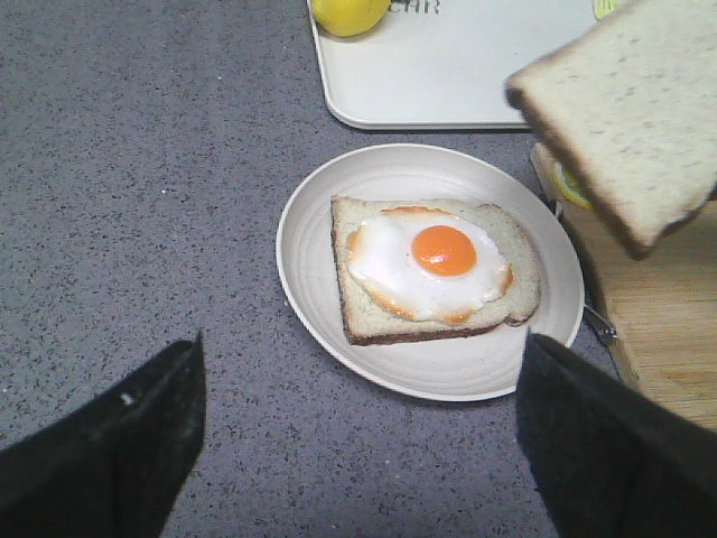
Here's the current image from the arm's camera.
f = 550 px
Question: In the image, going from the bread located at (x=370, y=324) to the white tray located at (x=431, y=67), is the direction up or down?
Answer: Up.

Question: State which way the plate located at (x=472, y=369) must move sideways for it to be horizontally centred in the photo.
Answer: Left.

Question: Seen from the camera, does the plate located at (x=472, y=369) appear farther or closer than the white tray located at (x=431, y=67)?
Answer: Closer.

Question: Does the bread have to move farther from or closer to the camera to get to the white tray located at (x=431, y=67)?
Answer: Farther.

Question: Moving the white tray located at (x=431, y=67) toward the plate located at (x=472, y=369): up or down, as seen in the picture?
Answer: Down.

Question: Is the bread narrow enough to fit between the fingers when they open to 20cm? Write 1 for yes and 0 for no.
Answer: 1

